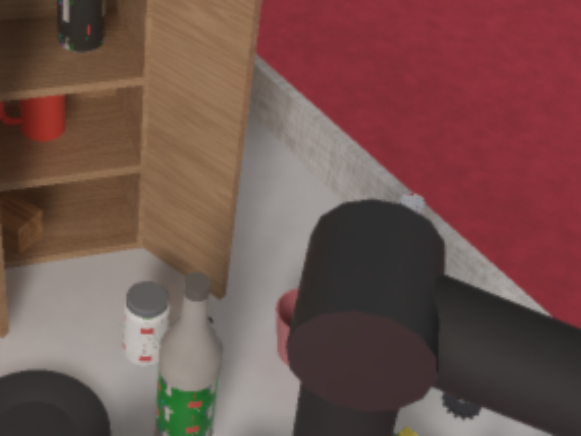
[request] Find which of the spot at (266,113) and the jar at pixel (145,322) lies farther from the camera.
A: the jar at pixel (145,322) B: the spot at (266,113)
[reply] B
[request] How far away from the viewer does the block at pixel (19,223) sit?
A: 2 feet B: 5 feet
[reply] B
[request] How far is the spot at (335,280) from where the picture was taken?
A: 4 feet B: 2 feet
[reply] B
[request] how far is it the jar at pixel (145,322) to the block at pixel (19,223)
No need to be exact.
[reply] 1 foot
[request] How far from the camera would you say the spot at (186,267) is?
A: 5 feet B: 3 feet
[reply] A
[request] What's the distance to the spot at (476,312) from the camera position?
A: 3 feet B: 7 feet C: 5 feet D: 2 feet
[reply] D
